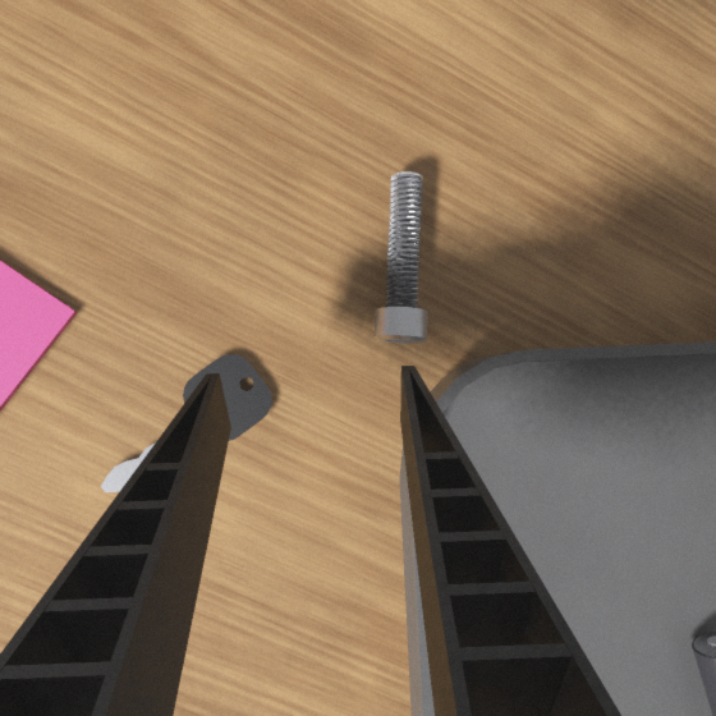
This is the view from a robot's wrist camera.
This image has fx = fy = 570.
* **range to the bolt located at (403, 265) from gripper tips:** 2 in
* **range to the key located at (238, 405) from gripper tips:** 2 in
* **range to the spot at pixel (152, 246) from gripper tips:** 3 in
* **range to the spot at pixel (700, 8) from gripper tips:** 8 in
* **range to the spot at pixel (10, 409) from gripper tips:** 4 in
